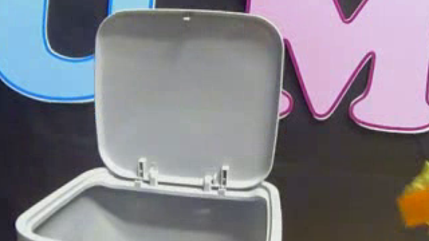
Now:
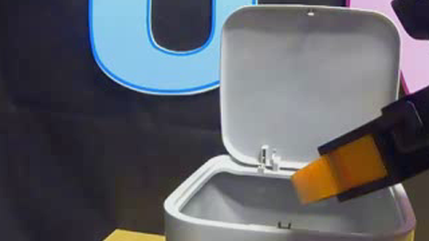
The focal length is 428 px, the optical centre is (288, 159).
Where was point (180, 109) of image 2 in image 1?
[74, 117]
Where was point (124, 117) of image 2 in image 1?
[20, 124]
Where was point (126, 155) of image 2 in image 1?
[23, 165]
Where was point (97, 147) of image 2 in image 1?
out of view
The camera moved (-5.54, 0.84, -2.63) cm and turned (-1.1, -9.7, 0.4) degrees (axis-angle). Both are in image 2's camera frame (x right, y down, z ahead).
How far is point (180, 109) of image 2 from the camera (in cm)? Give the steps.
Same point in image 1: (74, 117)
Lens distortion: too large to triangulate
Depth: about 70.9 cm
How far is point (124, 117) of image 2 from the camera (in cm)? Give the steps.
Same point in image 1: (20, 124)
Lens distortion: too large to triangulate
Depth: about 72.0 cm
